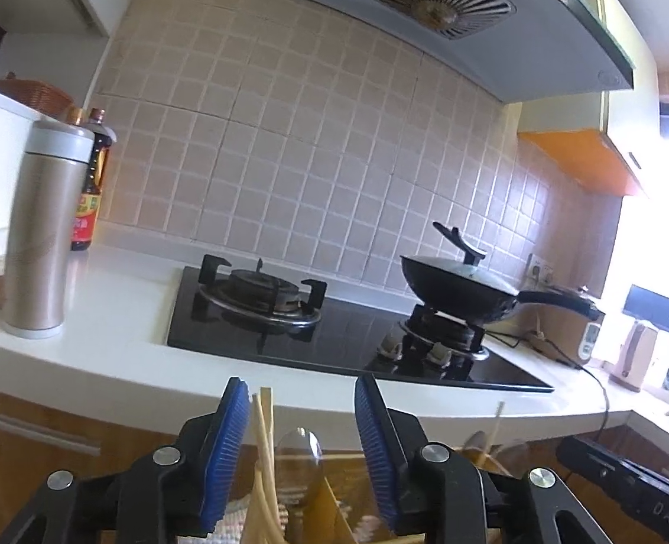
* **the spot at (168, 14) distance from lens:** 0.665 m
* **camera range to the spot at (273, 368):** 0.389 m
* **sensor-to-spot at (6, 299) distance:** 0.236 m
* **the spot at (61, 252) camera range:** 0.271 m
